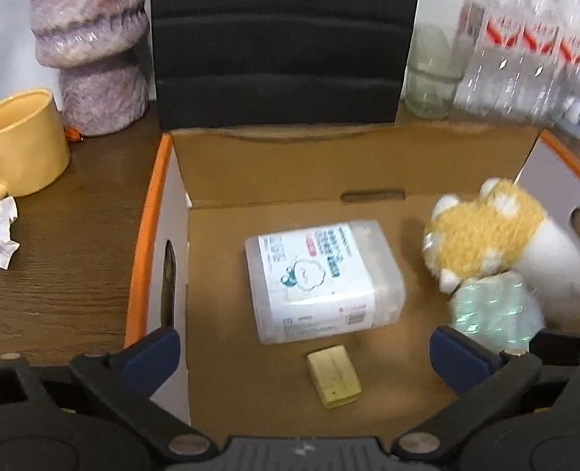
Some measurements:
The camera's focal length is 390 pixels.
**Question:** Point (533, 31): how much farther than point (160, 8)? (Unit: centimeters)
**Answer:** 7.3cm.

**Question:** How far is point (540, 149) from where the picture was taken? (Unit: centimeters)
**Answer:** 30.9cm.

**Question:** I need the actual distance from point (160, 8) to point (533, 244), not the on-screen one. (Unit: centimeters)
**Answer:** 37.5cm.

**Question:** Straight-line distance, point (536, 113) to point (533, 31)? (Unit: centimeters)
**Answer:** 14.7cm.

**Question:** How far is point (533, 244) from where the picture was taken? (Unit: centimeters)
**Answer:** 23.7cm.

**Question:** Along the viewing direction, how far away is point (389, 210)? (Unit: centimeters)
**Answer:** 32.5cm.

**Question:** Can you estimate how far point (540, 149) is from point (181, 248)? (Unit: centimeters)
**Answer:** 32.5cm.

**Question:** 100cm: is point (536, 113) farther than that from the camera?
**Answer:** No.

